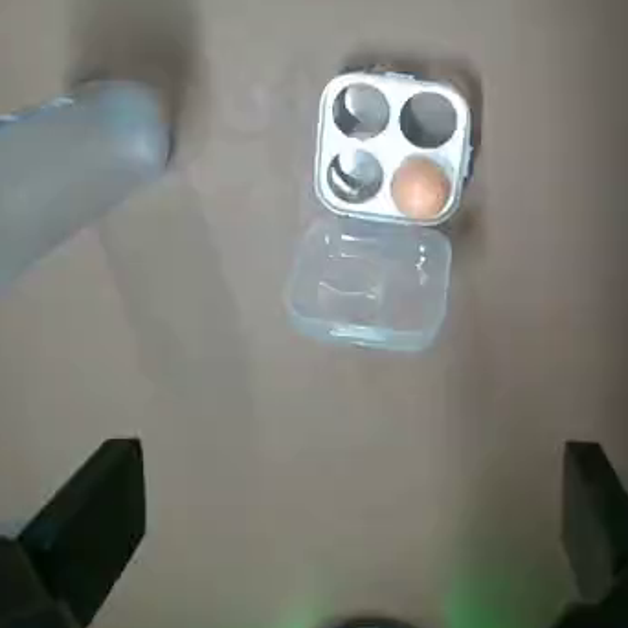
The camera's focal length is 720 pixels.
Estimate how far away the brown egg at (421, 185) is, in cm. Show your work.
Physical span ≈ 4.2 cm
Opposite edges: (407, 215), (434, 161)
Apparent span = sqrt((434 - 407)^2 + (215 - 161)^2) = 60 px
Distance from the camera = focal length * physical span / apparent span = 720 * 4.2 / 60 = 50.4 cm
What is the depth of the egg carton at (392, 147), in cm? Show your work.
Physical span ≈ 10.9 cm
Opposite edges: (318, 140), (471, 155)
Apparent span = sqrt((471 - 318)^2 + (155 - 140)^2) = 154 px
Distance from the camera = focal length * physical span / apparent span = 720 * 10.9 / 154 = 51.0 cm
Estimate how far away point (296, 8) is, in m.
0.51
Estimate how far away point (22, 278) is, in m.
0.59
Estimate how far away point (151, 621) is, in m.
0.70
